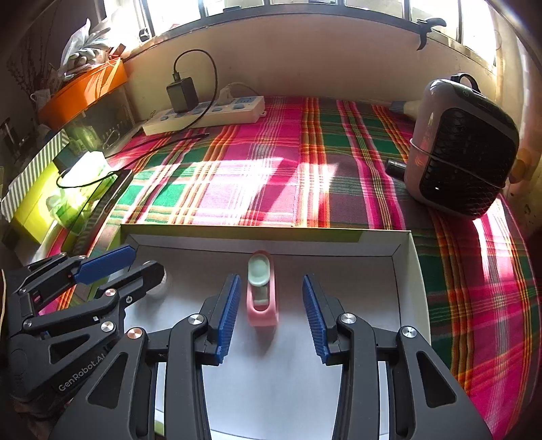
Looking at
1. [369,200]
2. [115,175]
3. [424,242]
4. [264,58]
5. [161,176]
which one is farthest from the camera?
[264,58]

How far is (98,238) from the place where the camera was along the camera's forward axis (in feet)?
0.663

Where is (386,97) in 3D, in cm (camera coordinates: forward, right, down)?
(32.5, 24.7, -27.3)

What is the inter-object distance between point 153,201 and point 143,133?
0.283 m

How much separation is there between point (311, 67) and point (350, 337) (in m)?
0.445

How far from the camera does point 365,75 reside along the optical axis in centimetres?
30.5

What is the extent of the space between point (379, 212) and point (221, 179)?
172 millimetres

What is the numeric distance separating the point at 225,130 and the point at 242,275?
9.85 inches

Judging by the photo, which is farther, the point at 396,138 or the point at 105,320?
the point at 396,138

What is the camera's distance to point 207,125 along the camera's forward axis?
0.326m

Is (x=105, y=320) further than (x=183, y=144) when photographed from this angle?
No

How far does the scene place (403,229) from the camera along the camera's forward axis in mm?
166

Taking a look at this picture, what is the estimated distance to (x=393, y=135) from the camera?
0.267 metres

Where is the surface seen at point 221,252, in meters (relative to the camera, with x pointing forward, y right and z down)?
(0.168, -0.040, 0.021)

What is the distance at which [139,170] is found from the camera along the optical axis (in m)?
0.276

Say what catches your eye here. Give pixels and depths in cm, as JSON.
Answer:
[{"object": "shallow white cardboard box", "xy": [402, 267], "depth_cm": 12.7}]

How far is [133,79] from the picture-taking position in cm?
34.8

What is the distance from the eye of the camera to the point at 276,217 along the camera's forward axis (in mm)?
189
